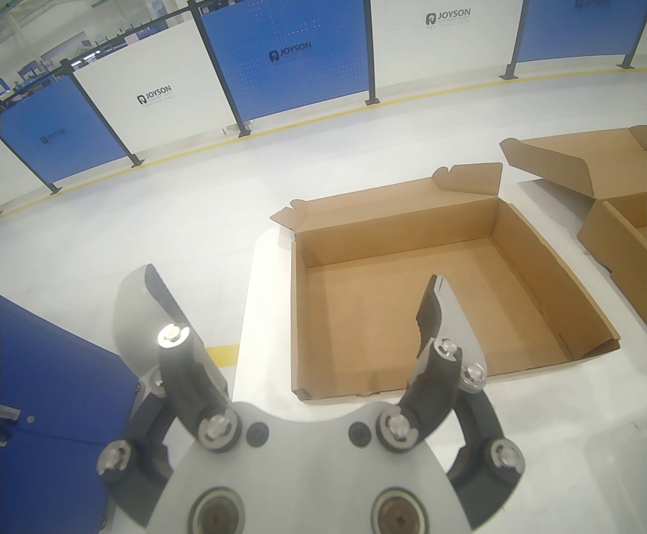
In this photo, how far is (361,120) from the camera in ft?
8.274

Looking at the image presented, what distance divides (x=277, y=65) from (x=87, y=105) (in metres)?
2.324

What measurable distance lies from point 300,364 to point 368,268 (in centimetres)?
19.7

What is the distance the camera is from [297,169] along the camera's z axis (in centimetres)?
214.5

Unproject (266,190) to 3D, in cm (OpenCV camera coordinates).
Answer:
(-40.8, -64.8, 204.9)

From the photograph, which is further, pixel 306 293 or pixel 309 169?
pixel 309 169

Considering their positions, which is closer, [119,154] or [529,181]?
[529,181]

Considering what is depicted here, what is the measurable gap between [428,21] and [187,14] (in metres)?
2.293

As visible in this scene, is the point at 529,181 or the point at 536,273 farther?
the point at 529,181

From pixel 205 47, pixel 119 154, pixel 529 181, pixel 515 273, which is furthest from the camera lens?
pixel 119 154

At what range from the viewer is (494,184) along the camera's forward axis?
14.15 inches

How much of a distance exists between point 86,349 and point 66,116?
3.492m

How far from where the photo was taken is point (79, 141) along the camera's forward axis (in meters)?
2.945

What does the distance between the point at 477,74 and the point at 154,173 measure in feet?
12.872

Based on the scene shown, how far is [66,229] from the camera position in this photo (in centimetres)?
250.1

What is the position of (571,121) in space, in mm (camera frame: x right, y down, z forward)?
(2109, -1194, 1771)

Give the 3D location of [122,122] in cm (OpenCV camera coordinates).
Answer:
(-237.9, -179.4, 282.7)

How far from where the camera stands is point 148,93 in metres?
2.603

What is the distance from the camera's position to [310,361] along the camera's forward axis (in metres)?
0.309

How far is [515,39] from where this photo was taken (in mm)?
2194

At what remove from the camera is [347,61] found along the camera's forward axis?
2413 mm

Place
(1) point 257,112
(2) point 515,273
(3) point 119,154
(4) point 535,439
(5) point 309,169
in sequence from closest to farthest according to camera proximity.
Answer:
(4) point 535,439, (2) point 515,273, (5) point 309,169, (1) point 257,112, (3) point 119,154

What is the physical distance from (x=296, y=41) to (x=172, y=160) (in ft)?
6.485
